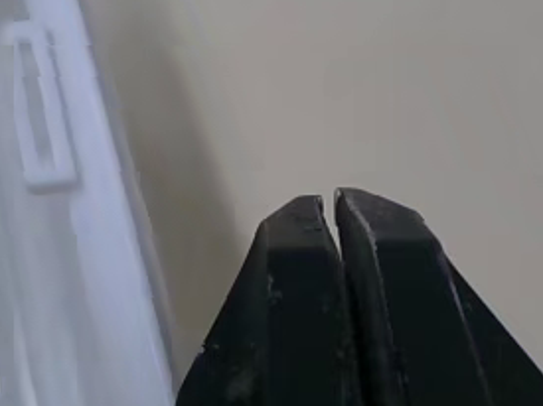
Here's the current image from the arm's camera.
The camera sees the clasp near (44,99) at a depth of 0.13 metres.
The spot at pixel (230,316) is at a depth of 0.07 metres.
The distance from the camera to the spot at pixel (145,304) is 0.11 metres.
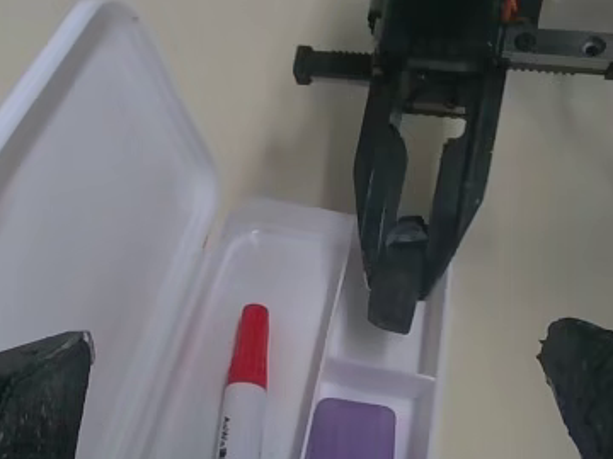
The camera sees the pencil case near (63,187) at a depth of 0.17 metres.
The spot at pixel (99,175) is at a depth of 0.19 metres.
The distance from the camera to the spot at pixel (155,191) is 0.22 metres.
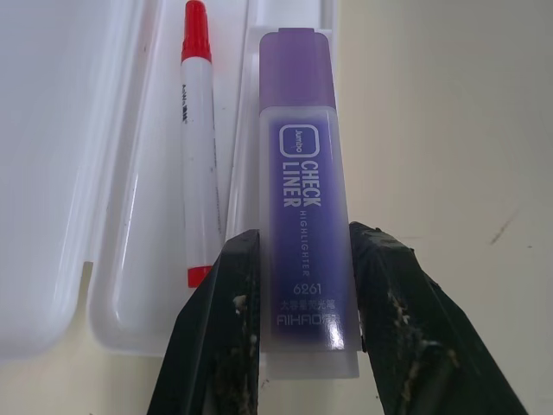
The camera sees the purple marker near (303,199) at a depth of 0.09 metres.
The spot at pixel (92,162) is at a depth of 0.15 metres.
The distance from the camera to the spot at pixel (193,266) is 0.13 metres.
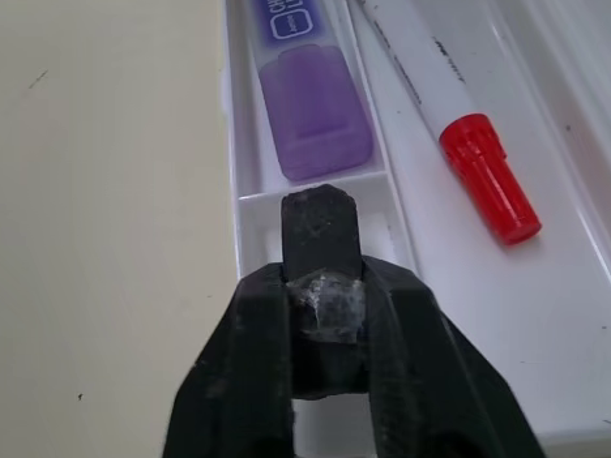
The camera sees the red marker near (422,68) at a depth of 0.15 metres.
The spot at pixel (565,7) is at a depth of 0.16 metres.
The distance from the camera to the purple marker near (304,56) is 0.15 metres.
